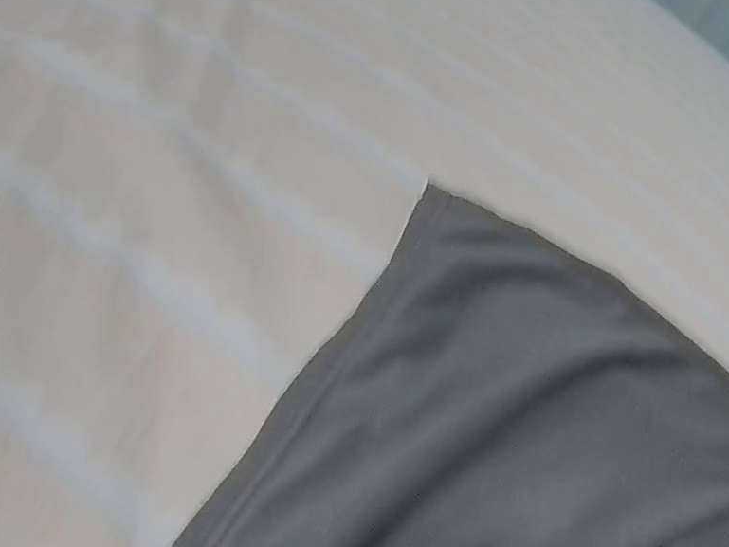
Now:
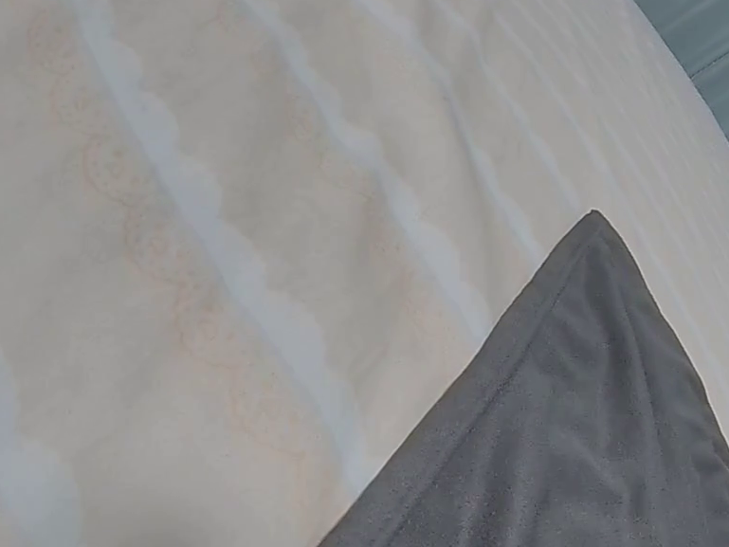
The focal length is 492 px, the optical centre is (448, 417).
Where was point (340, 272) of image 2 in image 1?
[101, 365]
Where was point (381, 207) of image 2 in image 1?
[130, 284]
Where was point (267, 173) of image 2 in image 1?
[27, 314]
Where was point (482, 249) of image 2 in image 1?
[245, 265]
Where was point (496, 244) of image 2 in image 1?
[265, 249]
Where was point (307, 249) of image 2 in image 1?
[70, 361]
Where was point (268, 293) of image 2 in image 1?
[47, 414]
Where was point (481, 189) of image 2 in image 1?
[240, 203]
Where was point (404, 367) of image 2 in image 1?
[177, 418]
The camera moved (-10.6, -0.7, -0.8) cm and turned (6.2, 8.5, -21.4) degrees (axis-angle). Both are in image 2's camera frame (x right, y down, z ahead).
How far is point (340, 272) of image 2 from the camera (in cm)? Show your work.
In image 1: (101, 365)
Lens distortion: too large to triangulate
Estimated depth ≈ 15.5 cm
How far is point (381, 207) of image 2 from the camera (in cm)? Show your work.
In image 1: (130, 284)
Lens distortion: too large to triangulate
Estimated depth ≈ 17.5 cm
